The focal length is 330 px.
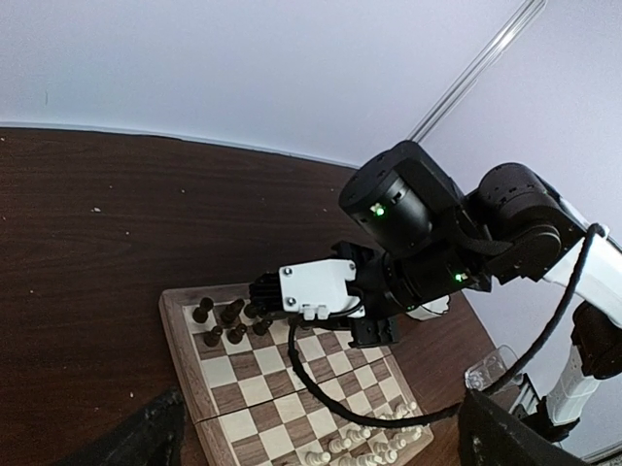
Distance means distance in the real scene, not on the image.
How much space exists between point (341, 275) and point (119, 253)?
0.865 ft

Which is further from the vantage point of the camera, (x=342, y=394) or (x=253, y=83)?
(x=253, y=83)

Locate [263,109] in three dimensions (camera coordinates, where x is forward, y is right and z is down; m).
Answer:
(0.611, -0.111, -0.266)

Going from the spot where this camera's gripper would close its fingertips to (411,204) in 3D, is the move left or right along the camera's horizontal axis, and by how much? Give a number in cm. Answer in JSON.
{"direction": "right", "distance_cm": 5.9}

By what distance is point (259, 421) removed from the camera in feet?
0.94

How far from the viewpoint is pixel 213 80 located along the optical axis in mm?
504

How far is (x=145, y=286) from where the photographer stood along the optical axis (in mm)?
337

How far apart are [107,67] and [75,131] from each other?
0.372ft

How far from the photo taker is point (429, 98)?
798mm

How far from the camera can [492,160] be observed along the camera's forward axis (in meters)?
0.75

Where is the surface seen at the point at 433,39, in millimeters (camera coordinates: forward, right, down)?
(632, 267, -474)

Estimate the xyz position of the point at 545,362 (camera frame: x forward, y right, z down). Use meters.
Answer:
(0.645, 0.564, 0.300)

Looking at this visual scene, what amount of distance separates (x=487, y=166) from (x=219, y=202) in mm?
668

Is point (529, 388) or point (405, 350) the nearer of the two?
point (405, 350)

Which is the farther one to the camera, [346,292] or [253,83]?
[253,83]

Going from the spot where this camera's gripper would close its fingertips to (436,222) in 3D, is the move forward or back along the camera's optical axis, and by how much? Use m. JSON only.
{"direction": "forward", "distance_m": 0.126}

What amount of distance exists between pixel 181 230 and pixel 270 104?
1.098 ft

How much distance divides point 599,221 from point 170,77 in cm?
91.4

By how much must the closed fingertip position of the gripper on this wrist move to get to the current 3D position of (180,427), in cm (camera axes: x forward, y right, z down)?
(-0.5, -4.7, 0.8)

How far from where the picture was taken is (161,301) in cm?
31.9

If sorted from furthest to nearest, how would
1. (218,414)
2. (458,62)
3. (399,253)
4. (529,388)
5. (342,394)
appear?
1. (458,62)
2. (529,388)
3. (342,394)
4. (218,414)
5. (399,253)

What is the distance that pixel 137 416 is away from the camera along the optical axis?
0.07 m

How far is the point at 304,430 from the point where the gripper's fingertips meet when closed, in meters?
0.26

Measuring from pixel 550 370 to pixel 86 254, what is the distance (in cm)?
95.5

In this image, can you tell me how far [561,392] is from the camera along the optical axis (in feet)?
1.23

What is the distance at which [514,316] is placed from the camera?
0.70m

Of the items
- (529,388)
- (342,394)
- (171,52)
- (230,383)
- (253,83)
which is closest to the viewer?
(230,383)
